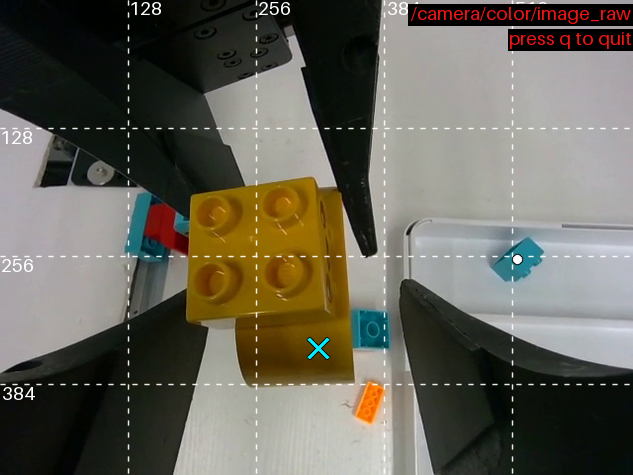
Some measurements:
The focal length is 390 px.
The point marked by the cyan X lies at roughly 0.106 metres from the camera.
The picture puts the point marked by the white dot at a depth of 0.339 metres.
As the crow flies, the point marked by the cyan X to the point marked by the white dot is 0.291 metres.
